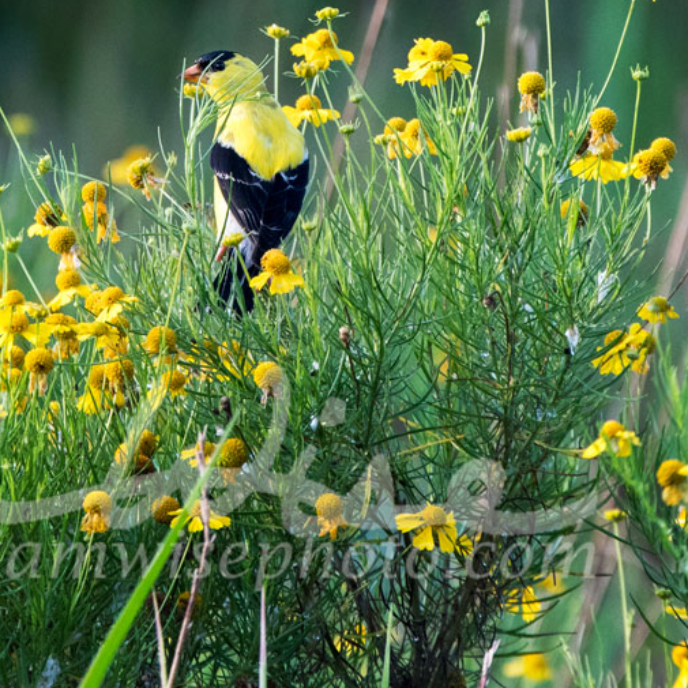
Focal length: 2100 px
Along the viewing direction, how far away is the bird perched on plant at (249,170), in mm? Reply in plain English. The scene depth at the bird perched on plant at (249,170) is 995 millimeters.
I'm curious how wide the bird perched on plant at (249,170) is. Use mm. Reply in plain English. The physical width of the bird perched on plant at (249,170) comes out to 45 millimeters.
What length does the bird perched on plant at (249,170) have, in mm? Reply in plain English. The object referred to as the bird perched on plant at (249,170) is roughly 120 millimeters long.
